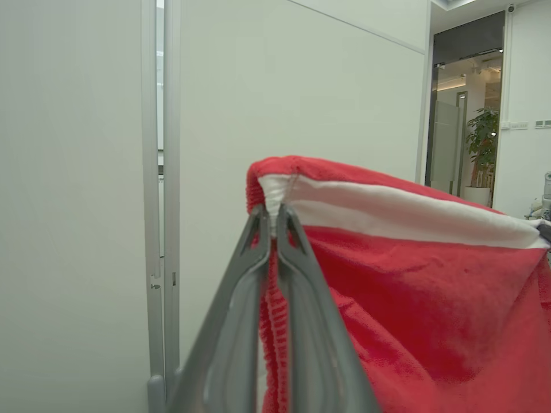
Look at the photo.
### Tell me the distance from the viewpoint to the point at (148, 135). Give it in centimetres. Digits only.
62.4

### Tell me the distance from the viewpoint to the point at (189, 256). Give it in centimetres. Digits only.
71.9

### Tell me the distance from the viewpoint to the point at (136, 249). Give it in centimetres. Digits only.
64.8

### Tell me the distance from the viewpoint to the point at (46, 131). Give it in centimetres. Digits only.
52.2

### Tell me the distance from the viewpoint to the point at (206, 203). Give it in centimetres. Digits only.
72.0

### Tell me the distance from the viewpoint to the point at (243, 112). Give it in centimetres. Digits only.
73.1

